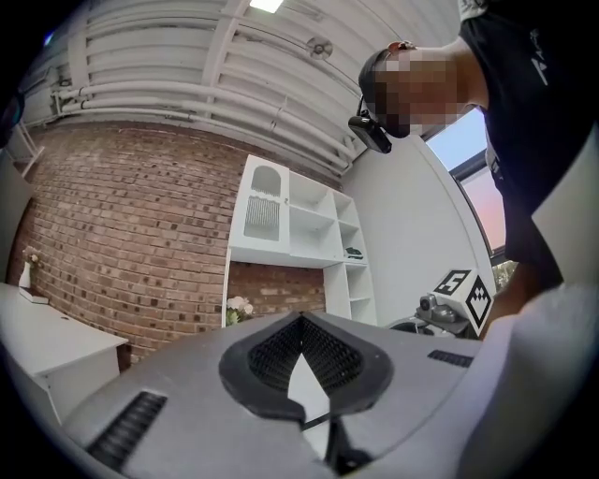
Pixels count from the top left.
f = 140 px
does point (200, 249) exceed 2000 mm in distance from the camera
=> No
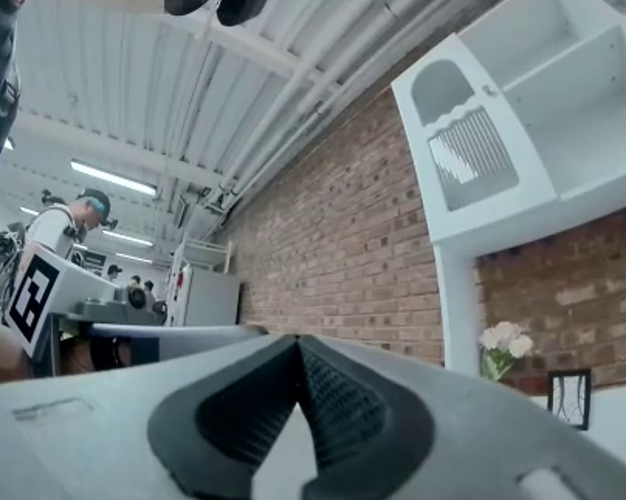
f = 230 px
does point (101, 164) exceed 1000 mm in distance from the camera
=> Yes
